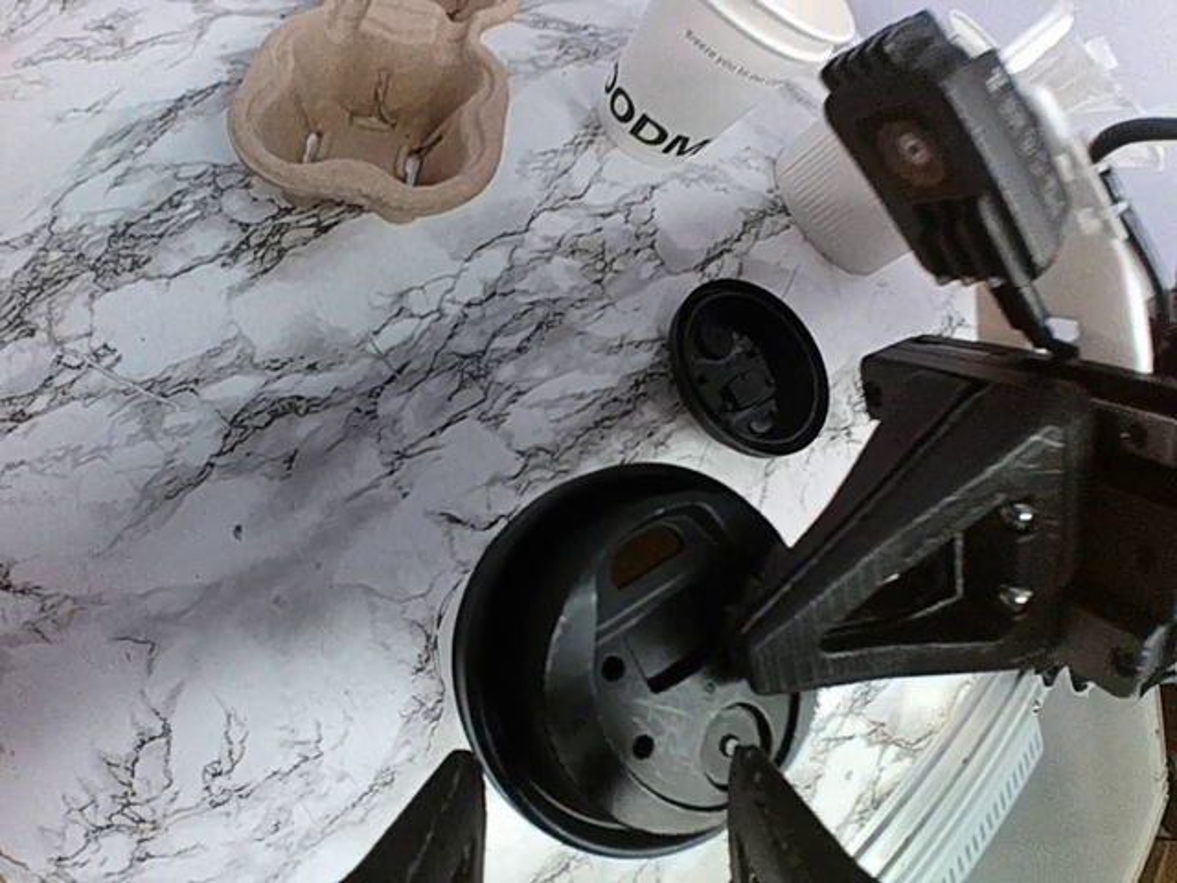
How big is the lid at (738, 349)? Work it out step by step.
Physical span ≈ 8.8 cm
Endpoints: (706, 283), (790, 453)
Span in pixels = √((790 - 706)² + (453 - 283)²) = 190 px
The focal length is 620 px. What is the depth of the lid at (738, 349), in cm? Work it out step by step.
Depth = focal length · physical span / span in pixels = 620 · 8.8 / 190 = 28.7 cm
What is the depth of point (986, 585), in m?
0.119
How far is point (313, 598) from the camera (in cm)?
19.6
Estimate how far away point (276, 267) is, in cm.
21.5
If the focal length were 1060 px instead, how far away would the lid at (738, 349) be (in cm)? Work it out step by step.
Depth = focal length · physical span / span in pixels = 1060 · 8.8 / 190 = 49.1 cm
